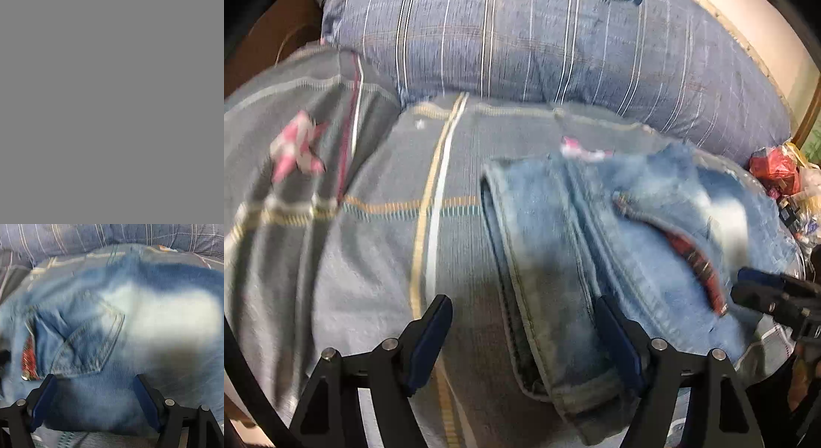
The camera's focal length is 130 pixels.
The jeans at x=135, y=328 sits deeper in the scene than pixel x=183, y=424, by 8.3 centimeters.
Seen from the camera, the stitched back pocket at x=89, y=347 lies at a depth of 13.5 centimeters.
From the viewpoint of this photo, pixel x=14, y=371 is 12.8 centimeters away.
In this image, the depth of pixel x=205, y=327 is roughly 13.5 centimeters.
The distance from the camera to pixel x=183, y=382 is 11.4 centimeters.
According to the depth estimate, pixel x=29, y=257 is 36.6 centimeters from the camera.
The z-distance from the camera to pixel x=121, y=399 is 11.5 centimeters.
